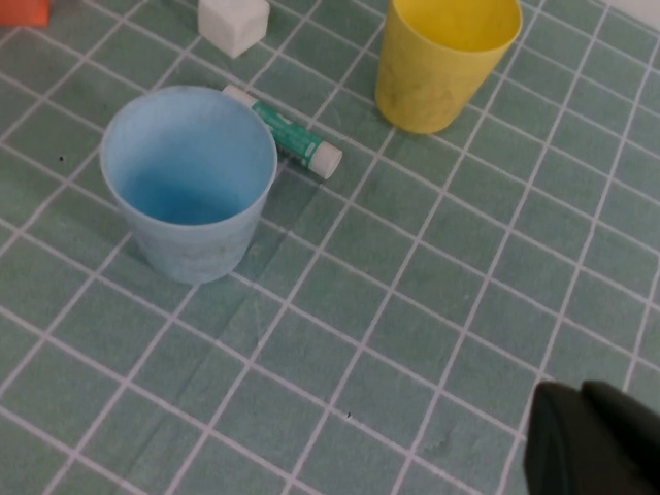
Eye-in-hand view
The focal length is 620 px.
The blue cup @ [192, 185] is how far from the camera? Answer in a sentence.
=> The camera is 0.357 metres from the blue cup @ [192, 185].
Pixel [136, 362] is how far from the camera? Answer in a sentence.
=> The camera is 0.328 metres from pixel [136, 362].
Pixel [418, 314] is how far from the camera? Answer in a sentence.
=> The camera is 0.366 metres from pixel [418, 314].
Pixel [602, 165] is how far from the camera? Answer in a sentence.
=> The camera is 0.439 metres from pixel [602, 165].
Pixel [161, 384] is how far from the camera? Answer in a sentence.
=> The camera is 0.326 metres from pixel [161, 384].
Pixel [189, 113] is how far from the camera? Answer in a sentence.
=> The camera is 0.312 metres from pixel [189, 113].
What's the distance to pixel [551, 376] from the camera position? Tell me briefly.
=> Approximately 0.364 metres.
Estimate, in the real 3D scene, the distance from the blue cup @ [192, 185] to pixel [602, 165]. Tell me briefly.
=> Roughly 0.283 metres.
